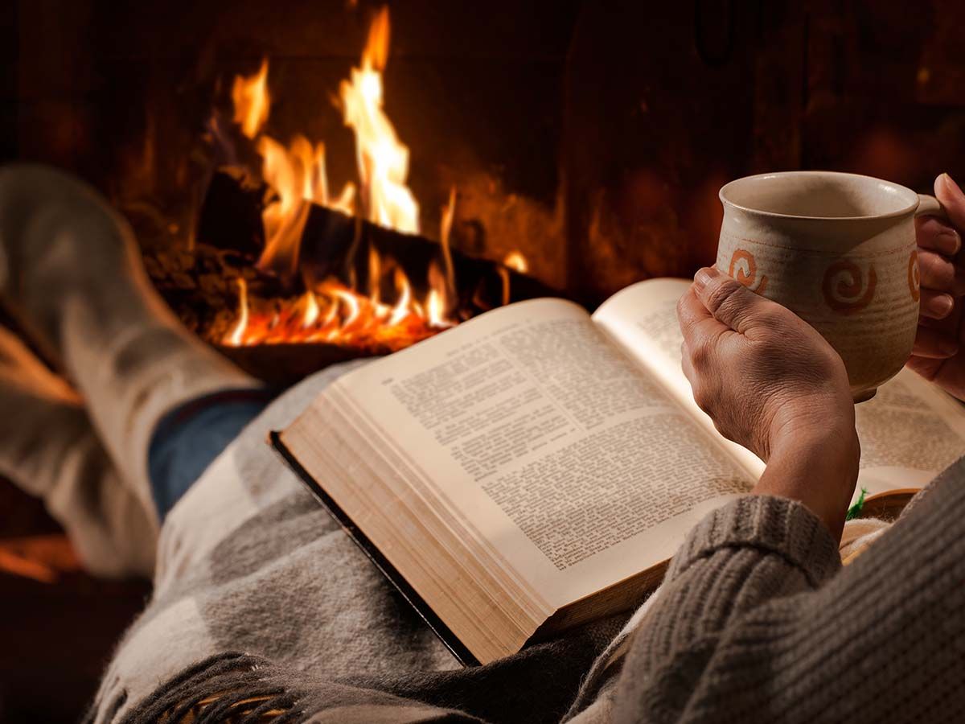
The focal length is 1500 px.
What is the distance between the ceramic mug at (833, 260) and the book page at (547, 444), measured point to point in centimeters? That's roughly 21.9 cm.
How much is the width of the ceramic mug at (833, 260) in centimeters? Around 10.9 cm, I'd say.
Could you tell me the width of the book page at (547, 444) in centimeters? 13.9 cm or so.
